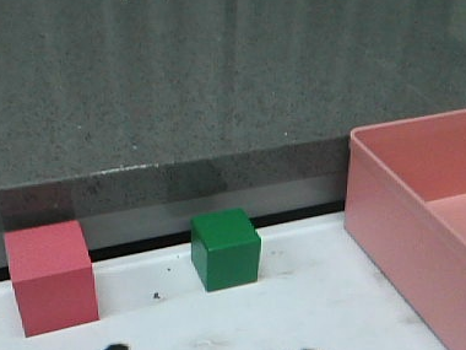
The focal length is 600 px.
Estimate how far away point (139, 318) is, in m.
0.502
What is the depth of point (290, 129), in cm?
56.1
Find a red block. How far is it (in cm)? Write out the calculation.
Pixel: (50, 265)
Endpoints: (41, 226), (64, 326)
Size in the image = √((64 - 41)² + (326 - 226)²) = 103 px
Real size ≈ 8.4 cm
Depth = focal length · real size / size in the image = 600 · 8.4 / 103 = 48.9 cm
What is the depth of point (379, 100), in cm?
61.7
